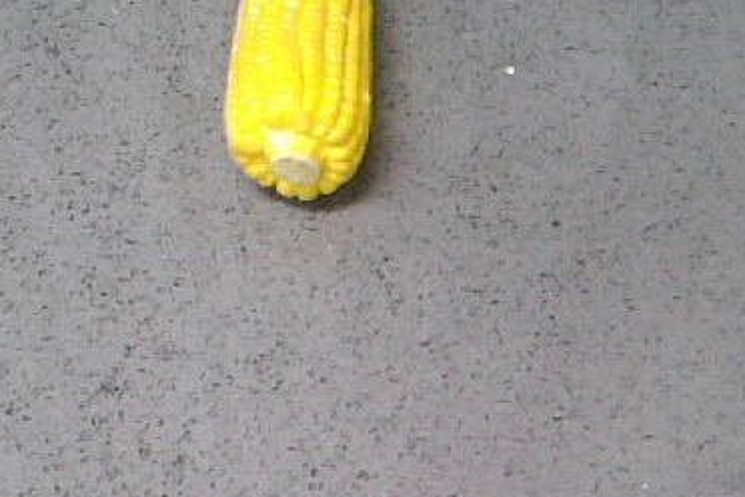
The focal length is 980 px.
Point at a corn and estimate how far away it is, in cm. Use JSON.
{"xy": [299, 55], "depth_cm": 33.8}
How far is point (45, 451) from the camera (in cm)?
30.7
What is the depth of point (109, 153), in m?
0.37
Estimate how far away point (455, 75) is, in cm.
40.2
